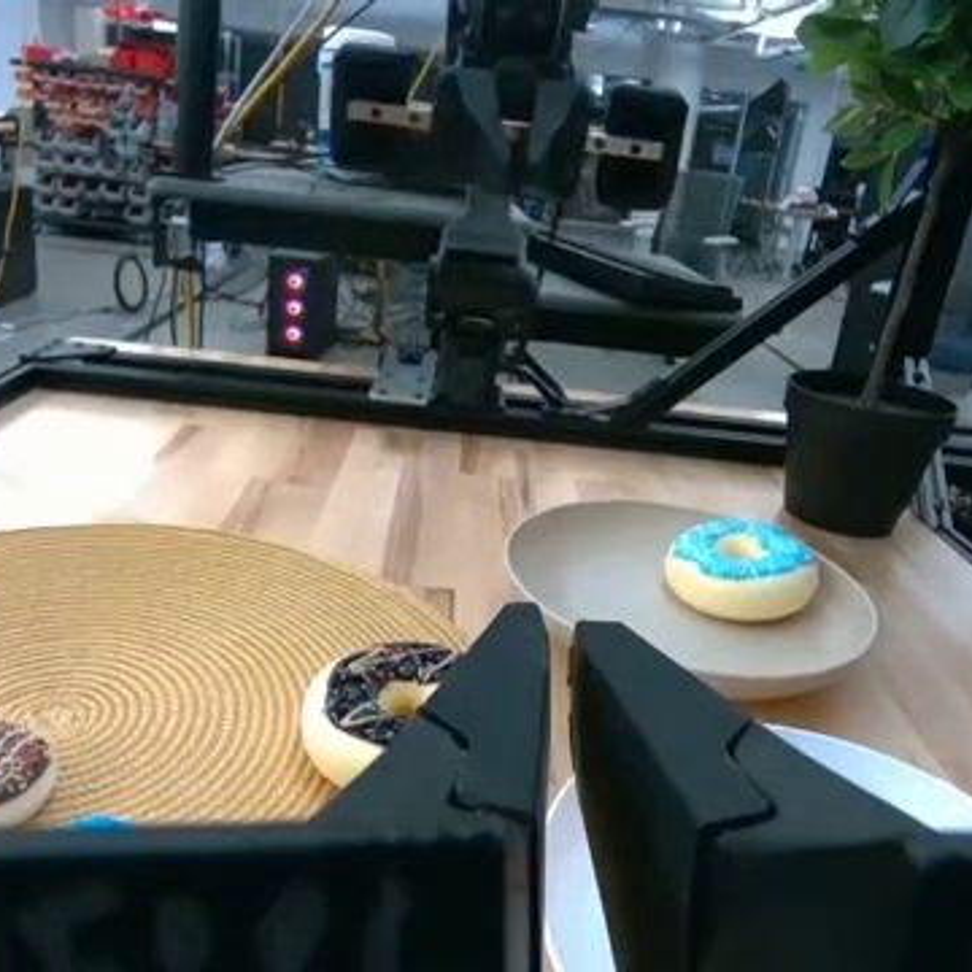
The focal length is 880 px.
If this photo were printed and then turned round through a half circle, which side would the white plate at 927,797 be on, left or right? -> left
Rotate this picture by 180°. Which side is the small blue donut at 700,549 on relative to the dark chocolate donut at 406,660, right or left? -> left
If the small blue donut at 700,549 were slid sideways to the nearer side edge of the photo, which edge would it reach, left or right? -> right
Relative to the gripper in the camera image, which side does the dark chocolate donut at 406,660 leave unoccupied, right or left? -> right
